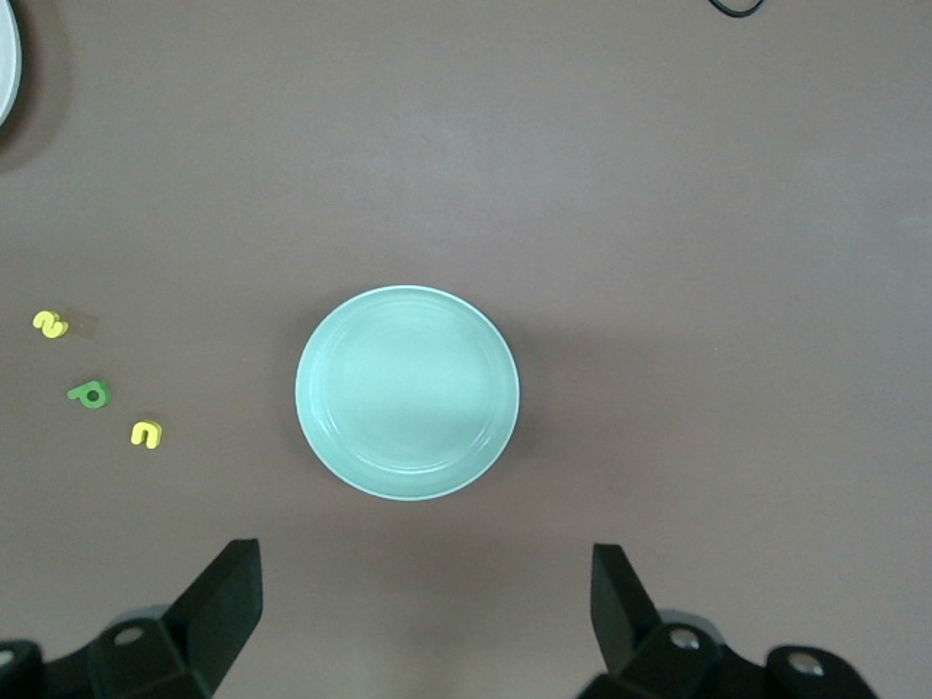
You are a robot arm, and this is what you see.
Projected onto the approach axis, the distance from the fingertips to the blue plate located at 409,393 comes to fourteen inches.
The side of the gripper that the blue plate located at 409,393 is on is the left.
